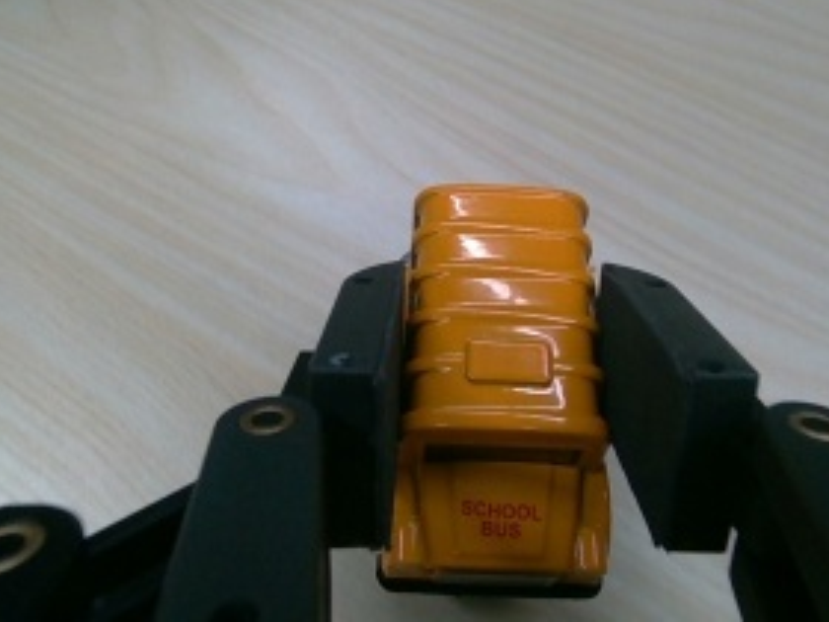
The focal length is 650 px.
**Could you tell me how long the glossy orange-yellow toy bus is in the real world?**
approx. 5.7 cm

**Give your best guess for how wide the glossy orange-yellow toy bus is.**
approx. 2.5 cm

